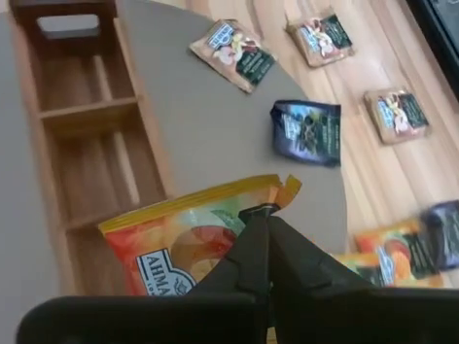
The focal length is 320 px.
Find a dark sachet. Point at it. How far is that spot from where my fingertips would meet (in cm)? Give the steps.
Where the fingertips would meet: at (266, 230), depth ≈ 10.9 cm
Dark sachet: at (306, 120), depth ≈ 30.7 cm
Ahead = object depth − fingertip depth = 30.7 − 10.9 = 19.8 cm
Right of the fingertips ≈ 5.9 cm
Down from the fingertips ≈ -7.3 cm
Straight-line distance = √(ahead² + right² + down²) = √(19.8² + 5.9² + (-7.3)²) = 21.9 cm
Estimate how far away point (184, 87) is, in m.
0.297
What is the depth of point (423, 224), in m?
0.312
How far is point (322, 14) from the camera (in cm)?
38.4
